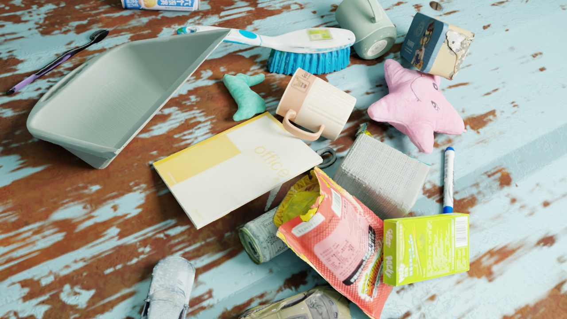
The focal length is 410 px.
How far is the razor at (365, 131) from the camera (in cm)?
67.7
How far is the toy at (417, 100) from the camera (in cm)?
70.9
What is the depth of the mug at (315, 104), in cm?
64.7
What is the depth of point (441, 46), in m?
0.704
